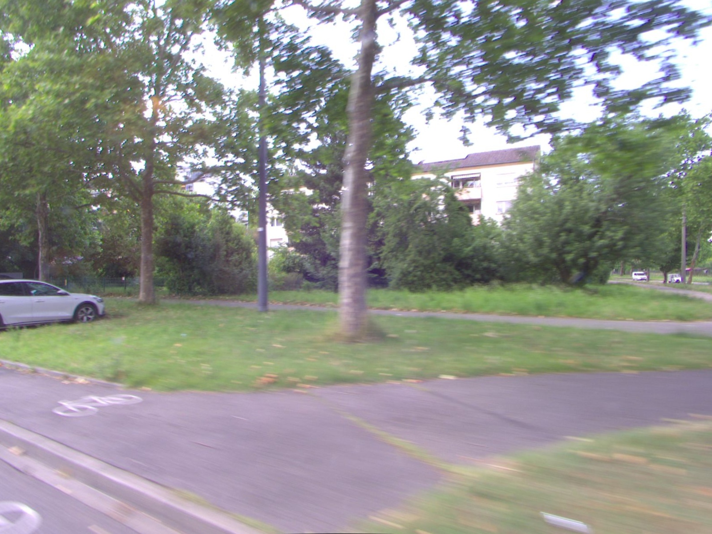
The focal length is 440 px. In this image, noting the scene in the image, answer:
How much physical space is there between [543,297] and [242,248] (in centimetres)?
1836

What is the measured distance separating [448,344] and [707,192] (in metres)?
45.7

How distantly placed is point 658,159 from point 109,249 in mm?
46326

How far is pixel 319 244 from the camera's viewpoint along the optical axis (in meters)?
31.0

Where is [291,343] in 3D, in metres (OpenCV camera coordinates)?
(-1.18, 1.34, 7.89)

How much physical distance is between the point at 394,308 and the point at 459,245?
7765 mm

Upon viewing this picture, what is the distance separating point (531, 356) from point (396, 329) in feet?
11.9

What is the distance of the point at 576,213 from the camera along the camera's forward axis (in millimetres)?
21013

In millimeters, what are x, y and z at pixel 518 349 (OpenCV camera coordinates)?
(2856, 1400, 7801)

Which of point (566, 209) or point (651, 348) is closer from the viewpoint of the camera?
point (651, 348)

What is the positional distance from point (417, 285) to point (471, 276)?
3.30 metres

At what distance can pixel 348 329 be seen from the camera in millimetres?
8117

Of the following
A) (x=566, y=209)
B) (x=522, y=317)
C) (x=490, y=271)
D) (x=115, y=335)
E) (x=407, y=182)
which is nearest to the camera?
(x=115, y=335)

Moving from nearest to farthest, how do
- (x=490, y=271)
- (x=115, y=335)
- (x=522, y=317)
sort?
(x=115, y=335) → (x=522, y=317) → (x=490, y=271)

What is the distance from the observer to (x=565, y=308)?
1501 centimetres

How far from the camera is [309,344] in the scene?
784 cm

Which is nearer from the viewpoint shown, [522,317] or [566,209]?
[522,317]

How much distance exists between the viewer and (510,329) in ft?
36.4

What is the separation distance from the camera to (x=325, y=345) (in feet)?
25.3

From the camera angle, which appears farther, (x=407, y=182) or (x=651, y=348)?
(x=407, y=182)

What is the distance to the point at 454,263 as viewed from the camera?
2454 cm

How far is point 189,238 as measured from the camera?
82.4ft

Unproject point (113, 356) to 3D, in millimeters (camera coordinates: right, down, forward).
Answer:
(-4142, 1462, 7252)
